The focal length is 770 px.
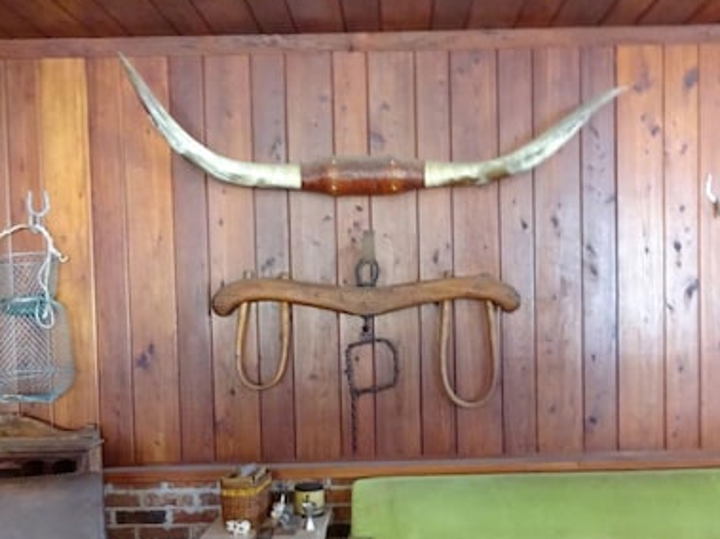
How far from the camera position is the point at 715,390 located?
292 centimetres

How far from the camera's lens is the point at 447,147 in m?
2.99

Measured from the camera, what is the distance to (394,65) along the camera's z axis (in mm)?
2986

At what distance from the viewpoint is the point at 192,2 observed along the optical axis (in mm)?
2670

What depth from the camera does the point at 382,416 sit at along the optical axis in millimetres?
2941

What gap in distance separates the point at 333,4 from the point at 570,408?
171cm

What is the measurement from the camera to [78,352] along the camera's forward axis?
2.94 m

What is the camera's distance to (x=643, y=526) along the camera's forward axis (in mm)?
2588

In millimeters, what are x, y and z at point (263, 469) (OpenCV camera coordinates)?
(-348, 723, 2737)

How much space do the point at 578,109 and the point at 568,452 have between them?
1302 millimetres

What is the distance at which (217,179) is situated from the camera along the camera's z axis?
2.94m

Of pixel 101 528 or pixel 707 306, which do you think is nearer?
pixel 101 528

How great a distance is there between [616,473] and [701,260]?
0.89 meters

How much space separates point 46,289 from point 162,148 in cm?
68

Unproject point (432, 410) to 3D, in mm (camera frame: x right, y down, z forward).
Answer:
(280, 548, 2945)

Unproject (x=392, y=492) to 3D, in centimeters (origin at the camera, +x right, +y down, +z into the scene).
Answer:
(11, 79, 266)

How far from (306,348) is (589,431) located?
1.14 m

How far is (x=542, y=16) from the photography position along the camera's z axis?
2842mm

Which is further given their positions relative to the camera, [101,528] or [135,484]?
[135,484]

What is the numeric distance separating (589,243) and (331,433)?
48.4 inches

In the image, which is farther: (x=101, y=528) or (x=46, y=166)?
(x=46, y=166)
